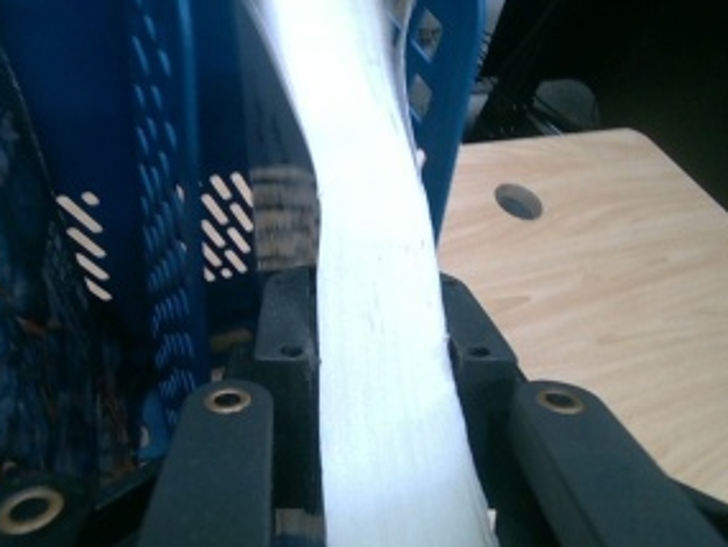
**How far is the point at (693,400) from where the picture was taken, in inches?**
Approximately 17.9 in.

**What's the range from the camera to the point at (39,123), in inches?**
The depth is 8.0 in.

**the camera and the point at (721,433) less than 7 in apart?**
no

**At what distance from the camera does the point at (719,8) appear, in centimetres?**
I'd estimate 136.2 cm.

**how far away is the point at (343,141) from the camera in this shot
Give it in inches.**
The point at (343,141) sits about 4.3 in away.

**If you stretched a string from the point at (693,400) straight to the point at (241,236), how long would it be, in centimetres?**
About 37.4 cm apart.

